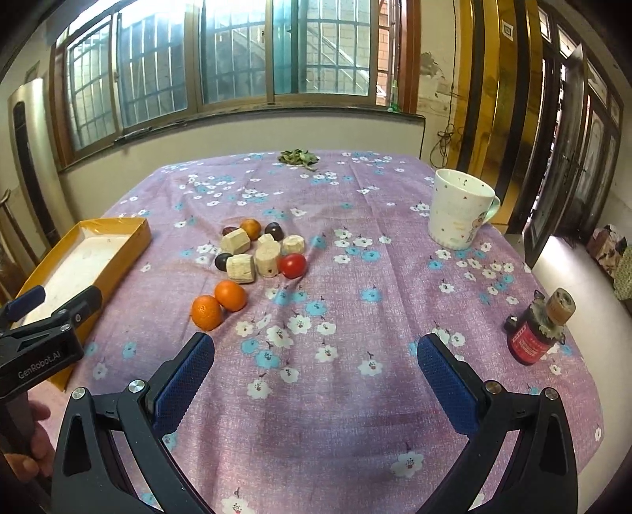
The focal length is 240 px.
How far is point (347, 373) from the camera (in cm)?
19.8
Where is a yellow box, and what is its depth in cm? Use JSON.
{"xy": [117, 266], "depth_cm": 26.7}
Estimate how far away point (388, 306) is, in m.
0.257
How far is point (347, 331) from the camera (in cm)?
23.2
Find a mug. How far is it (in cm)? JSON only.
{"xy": [464, 202], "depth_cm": 27.6}
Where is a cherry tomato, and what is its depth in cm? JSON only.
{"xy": [292, 265], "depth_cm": 27.7}
